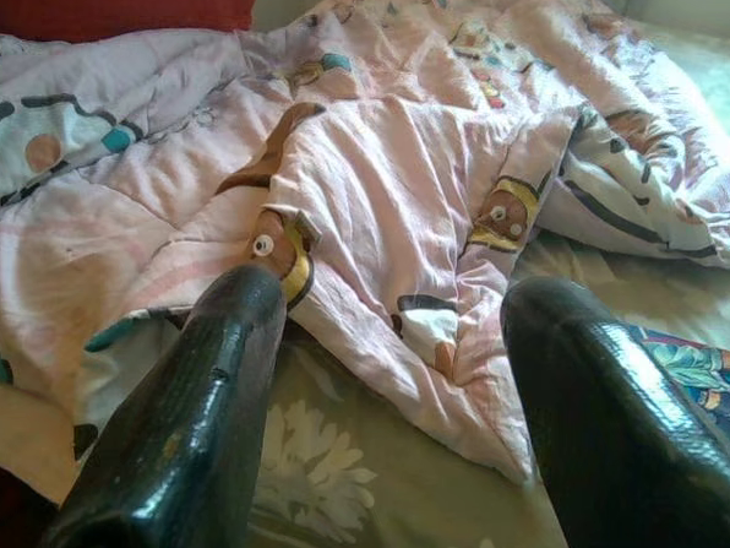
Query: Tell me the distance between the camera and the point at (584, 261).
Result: 46 cm
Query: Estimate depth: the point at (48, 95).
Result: 42 cm
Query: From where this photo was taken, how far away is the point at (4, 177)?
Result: 39 cm
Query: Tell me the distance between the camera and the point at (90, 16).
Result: 53 cm
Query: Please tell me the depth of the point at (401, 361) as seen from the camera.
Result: 31 cm
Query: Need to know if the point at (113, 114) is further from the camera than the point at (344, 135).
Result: yep
